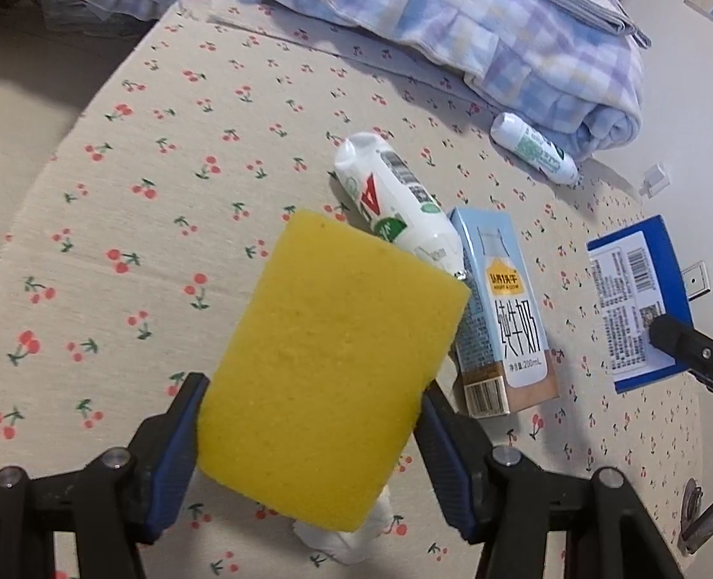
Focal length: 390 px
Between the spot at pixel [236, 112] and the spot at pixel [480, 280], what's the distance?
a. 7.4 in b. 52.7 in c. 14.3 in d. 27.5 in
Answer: a. 7.4 in
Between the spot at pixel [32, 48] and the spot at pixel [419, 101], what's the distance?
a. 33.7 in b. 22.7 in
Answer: a. 33.7 in
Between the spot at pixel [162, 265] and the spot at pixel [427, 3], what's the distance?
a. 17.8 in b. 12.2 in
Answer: b. 12.2 in
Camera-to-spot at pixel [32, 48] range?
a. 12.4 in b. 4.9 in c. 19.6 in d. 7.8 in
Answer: c. 19.6 in
